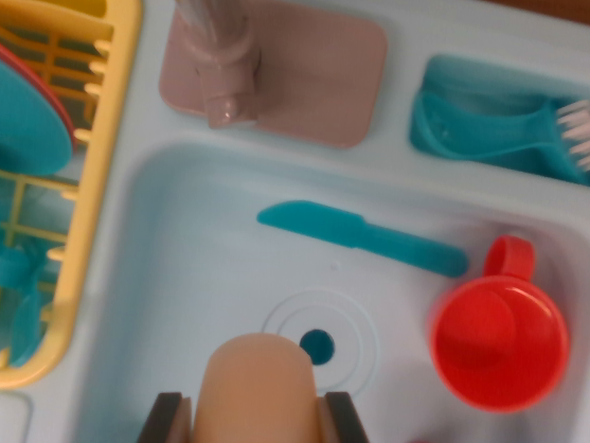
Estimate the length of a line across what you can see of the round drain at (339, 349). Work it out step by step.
Actual size: about 5.6 cm
Edges: (291, 296), (367, 380)
Size in the image = sqrt((367 - 291)^2 + (380 - 296)^2) = 113 px
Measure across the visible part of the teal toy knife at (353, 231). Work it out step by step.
Actual size: about 10.2 cm
Edges: (269, 207), (467, 264)
Size in the image = sqrt((467 - 269)^2 + (264 - 207)^2) = 206 px
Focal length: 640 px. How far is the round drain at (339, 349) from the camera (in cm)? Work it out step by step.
Depth = focal length * actual size / size in the image = 640 * 5.6 / 113 = 31.7 cm
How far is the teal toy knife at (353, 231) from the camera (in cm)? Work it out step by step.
Depth = focal length * actual size / size in the image = 640 * 10.2 / 206 = 31.7 cm
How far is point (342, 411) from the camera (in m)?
0.14
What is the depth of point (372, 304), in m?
0.33
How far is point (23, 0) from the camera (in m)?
0.26
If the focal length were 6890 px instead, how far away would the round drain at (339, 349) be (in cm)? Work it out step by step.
Depth = focal length * actual size / size in the image = 6890 * 5.6 / 113 = 341.5 cm
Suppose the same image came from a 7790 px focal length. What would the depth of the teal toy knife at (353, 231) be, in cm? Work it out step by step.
Depth = focal length * actual size / size in the image = 7790 * 10.2 / 206 = 385.7 cm
